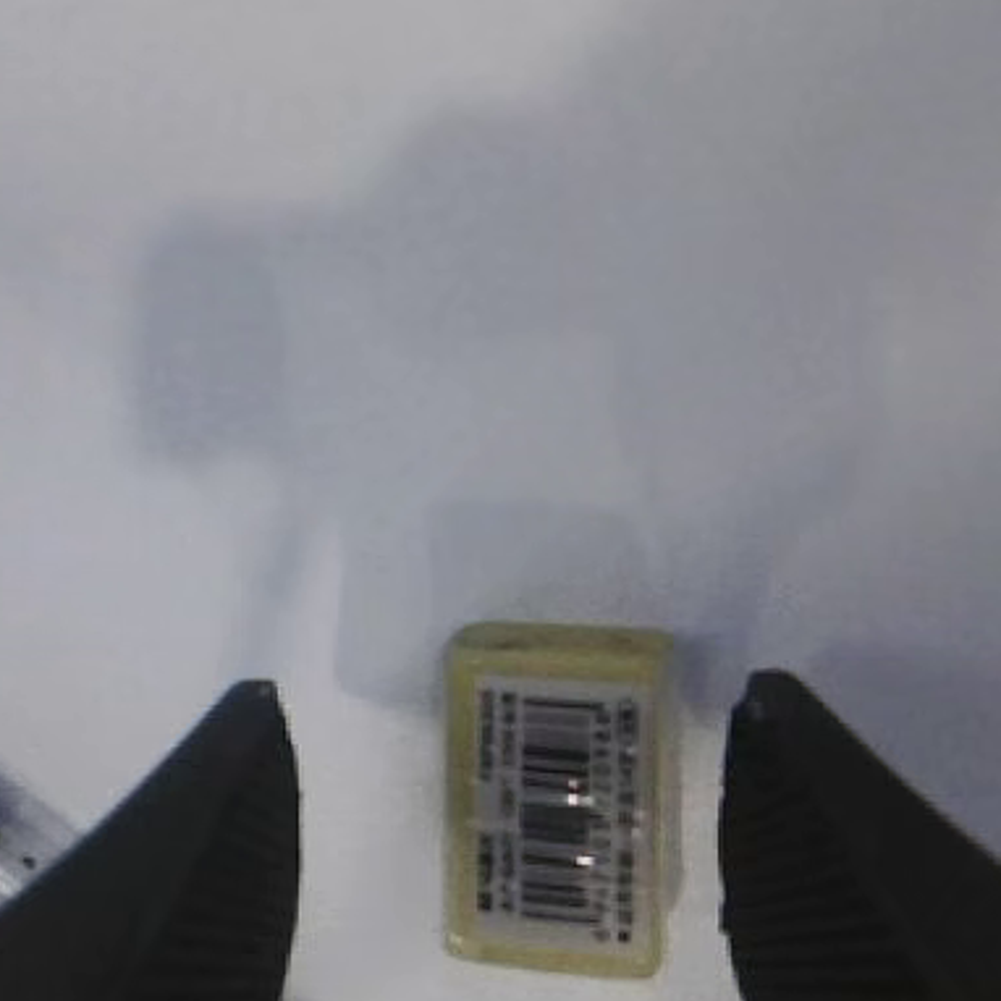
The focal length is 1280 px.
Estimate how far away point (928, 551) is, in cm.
12.6
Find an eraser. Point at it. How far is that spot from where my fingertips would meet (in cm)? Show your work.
Where the fingertips would meet: pixel (499, 713), depth: about 12.1 cm
Eraser: pixel (564, 797), depth: about 12.4 cm
Ahead = object depth - fingertip depth = 12.4 - 12.1 = 0.3 cm
Right of the fingertips: about 0.6 cm
Down from the fingertips: about 0.9 cm
Total distance = sqrt(ahead^2 + right^2 + down^2) = sqrt(0.3^2 + 0.6^2 + 0.9^2) = 1.1 cm
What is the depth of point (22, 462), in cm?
14.8
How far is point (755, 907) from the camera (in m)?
0.105
